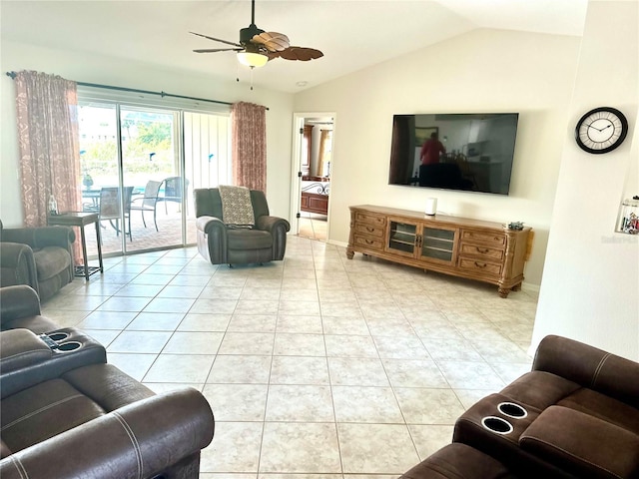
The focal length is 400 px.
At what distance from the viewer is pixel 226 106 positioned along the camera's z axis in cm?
600

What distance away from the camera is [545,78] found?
4.32 metres

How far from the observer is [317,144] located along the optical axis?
10.4m

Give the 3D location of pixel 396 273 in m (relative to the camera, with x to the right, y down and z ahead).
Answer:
(0.97, 0.43, 5.09)

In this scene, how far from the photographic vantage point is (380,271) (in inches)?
203

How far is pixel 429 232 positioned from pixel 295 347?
2562 mm

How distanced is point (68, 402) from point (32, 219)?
3.62 meters

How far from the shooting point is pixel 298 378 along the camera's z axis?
2.60 meters

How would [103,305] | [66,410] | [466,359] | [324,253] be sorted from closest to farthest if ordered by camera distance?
[66,410] < [466,359] < [103,305] < [324,253]

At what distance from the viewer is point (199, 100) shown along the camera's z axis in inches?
223

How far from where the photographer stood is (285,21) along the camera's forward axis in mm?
4098

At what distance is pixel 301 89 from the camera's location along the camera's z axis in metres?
6.59

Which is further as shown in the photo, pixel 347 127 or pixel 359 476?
pixel 347 127

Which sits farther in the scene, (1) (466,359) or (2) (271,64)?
(2) (271,64)

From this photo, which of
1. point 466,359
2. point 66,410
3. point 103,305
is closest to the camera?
point 66,410

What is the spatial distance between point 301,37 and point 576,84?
2929mm

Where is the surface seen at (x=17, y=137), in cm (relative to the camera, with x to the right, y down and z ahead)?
(-311, -105, 417)

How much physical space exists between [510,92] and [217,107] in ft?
12.8

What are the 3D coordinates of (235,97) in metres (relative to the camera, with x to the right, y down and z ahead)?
(-1.28, -2.16, 6.14)

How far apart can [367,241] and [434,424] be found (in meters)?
3.44

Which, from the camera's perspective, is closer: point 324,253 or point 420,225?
point 420,225

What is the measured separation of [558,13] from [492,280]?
102 inches

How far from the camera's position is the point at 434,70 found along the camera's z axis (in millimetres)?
5137
